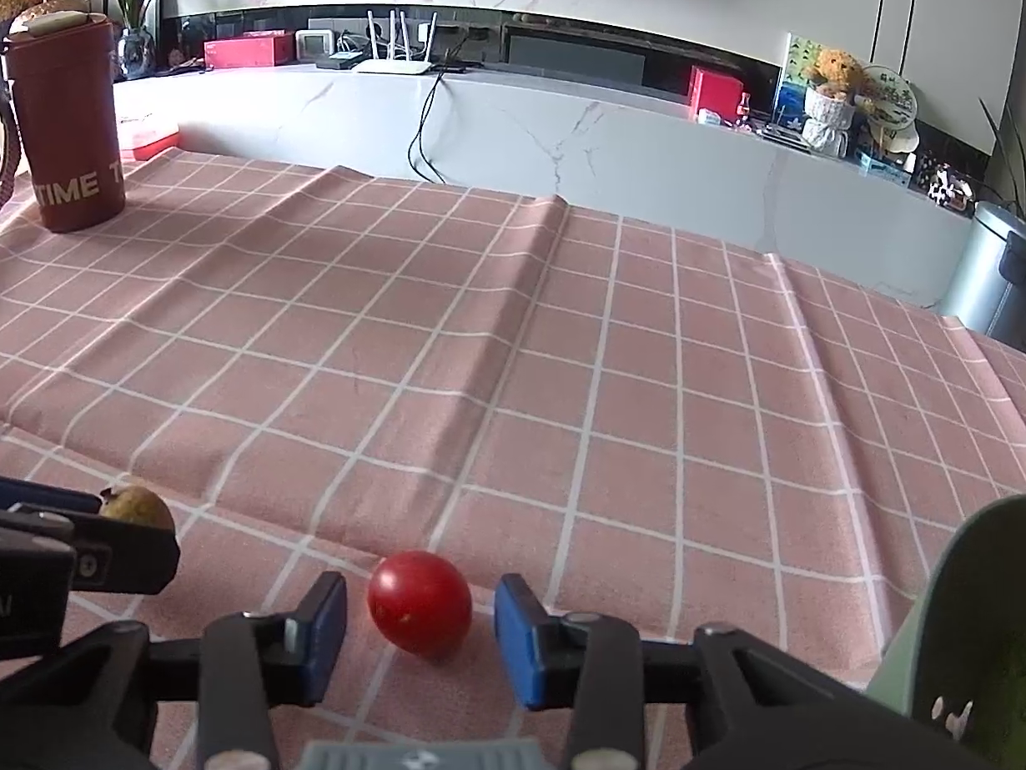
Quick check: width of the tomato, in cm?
About 2.9 cm.
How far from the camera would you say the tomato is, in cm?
About 15.3 cm.
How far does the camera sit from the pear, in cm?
About 15.7 cm.
